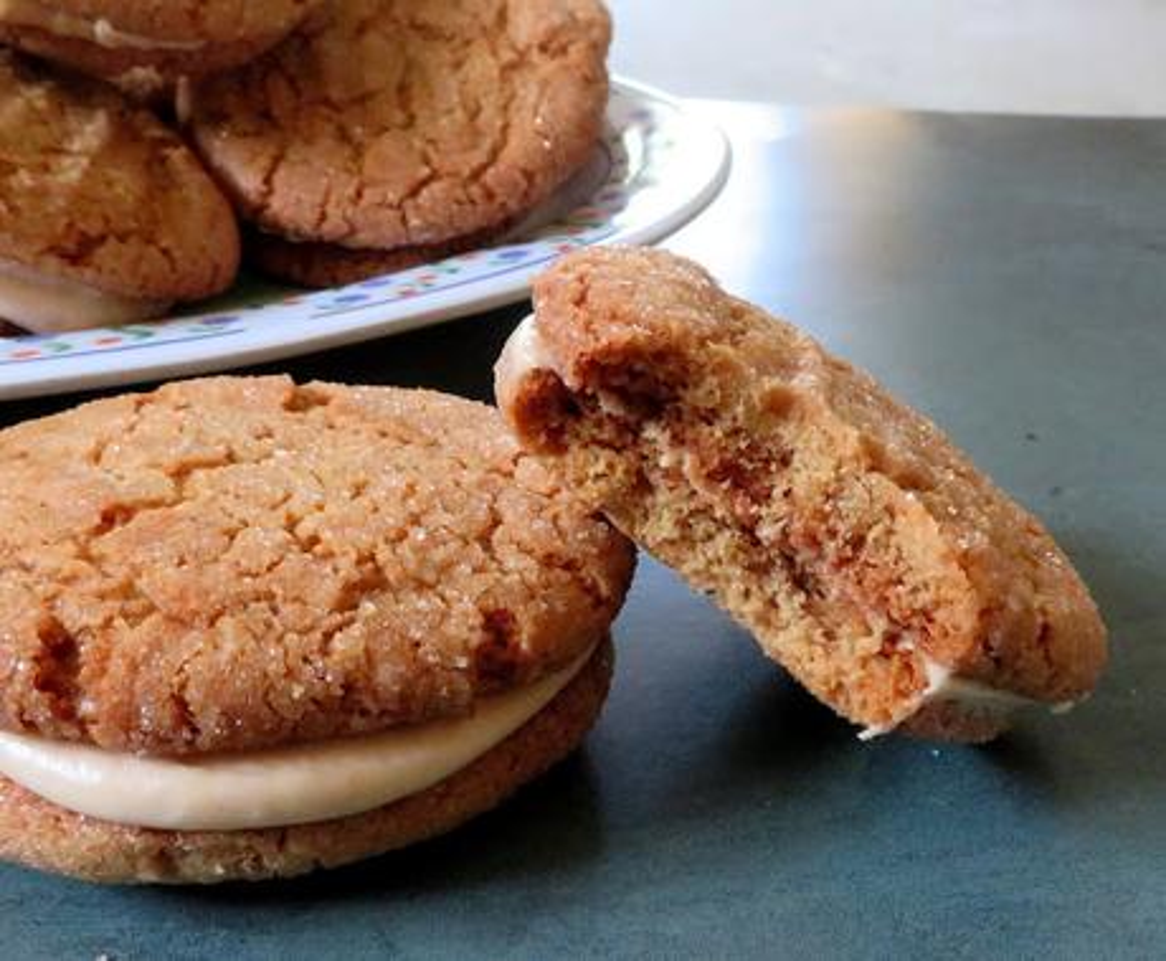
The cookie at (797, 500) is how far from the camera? The camera is 0.275 metres from the cookie at (797, 500).
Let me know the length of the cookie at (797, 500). Roughly 0.070 metres.
